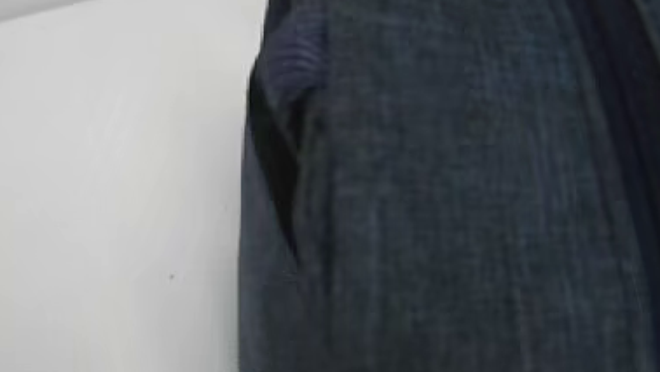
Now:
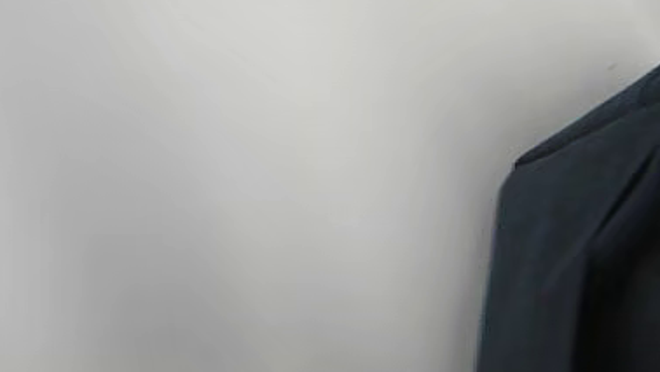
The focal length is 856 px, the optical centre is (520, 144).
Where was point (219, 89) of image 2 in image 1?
[67, 138]
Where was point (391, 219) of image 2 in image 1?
[226, 211]
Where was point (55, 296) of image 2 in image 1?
out of view
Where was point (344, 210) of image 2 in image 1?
[179, 209]
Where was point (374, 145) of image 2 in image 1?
[213, 160]
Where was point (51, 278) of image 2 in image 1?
out of view
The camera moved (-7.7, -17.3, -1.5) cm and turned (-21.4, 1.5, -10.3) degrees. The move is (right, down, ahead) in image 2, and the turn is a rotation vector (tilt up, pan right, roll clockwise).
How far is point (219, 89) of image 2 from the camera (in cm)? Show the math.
In image 1: (67, 138)
Lens distortion: small
Corrected for the turn = (67, 138) rotated by (21.4, -1.5, 10.3) degrees = (32, -296)
Shift in y = -296 - 89 = -385 px
Pixels from centre = -296 - 144 = -440 px
Depth = (focal length × move down - pixels from centre × move ahead) / shift = (856 × (-17.3) - (-440) × (-1.5)) / (-385) = (-14808.8 - 660) / (-385) = -15468.8 / (-385) = 40.2 cm
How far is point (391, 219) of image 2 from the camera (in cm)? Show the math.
In image 1: (226, 211)
Lens distortion: small
Corrected for the turn = (226, 211) rotated by (21.4, -1.5, 10.3) degrees = (206, -177)
Shift in y = -177 - 219 = -396 px
Pixels from centre = -177 - 144 = -321 px
Depth = (focal length × move down - pixels from centre × move ahead) / shift = (856 × (-17.3) - (-321) × (-1.5)) / (-396) = (-14808.8 - 481.5) / (-396) = -15290.3 / (-396) = 38.6 cm
